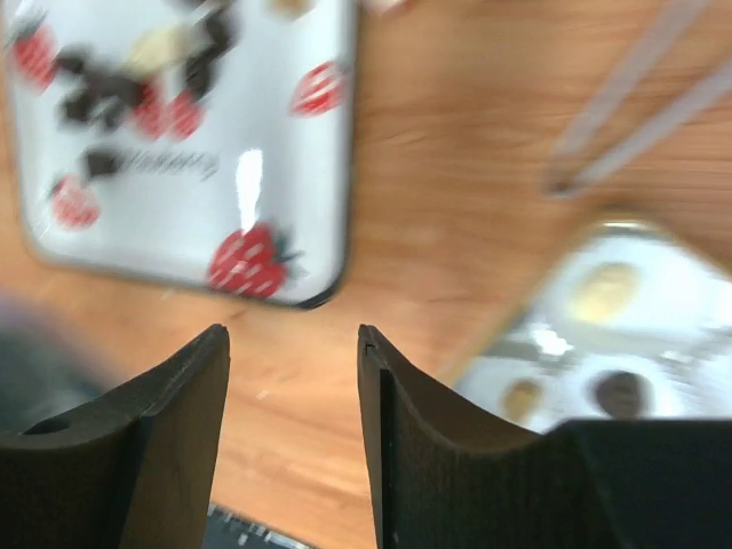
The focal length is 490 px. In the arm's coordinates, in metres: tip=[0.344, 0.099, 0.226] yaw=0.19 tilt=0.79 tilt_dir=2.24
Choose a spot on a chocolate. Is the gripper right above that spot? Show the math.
Chocolate: pixel (618, 394)
Going straight down, the gripper lands at: (431, 249)
Offset right in the image ≈ 0.117 m
Offset up in the image ≈ -0.079 m
Image right, in the arm's axes = (cos(yaw), sin(yaw)) = (cos(0.19), sin(0.19)) = (0.982, 0.189)
Image up, in the arm's axes = (-sin(yaw), cos(yaw)) = (-0.189, 0.982)
Move = offset right × image right + offset up × image up = 0.117 × (0.982, 0.189) + (-0.079) × (-0.189, 0.982) = (0.130, -0.055) m
Target = tip + move = (0.344, 0.099) + (0.130, -0.055) = (0.474, 0.044) m
Length of the move = √(0.130² + (-0.055)²) = 0.141 m
Lined up (within 0.02 m)? 0.141 ≥ 0.02, so no
